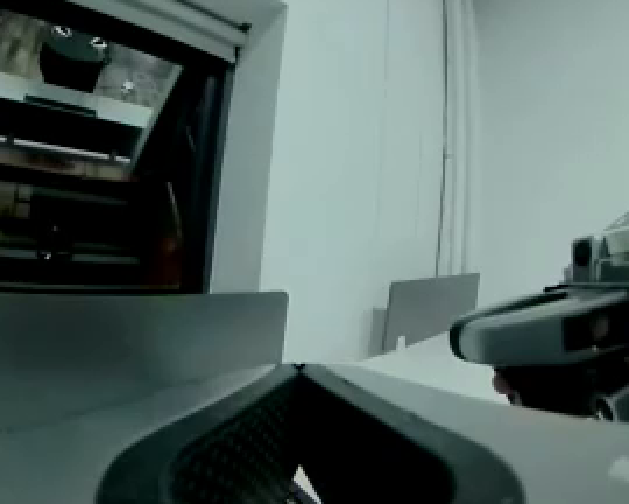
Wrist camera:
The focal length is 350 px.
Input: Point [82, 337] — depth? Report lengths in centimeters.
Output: roughly 53.9 cm
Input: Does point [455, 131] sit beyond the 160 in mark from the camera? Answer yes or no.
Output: no
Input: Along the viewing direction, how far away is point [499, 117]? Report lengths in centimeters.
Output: roughly 169.5 cm
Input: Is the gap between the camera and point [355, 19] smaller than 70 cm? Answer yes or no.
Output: no
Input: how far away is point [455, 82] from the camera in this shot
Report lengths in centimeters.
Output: roughly 161.7 cm
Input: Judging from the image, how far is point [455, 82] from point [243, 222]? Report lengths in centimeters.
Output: roughly 139.8 cm
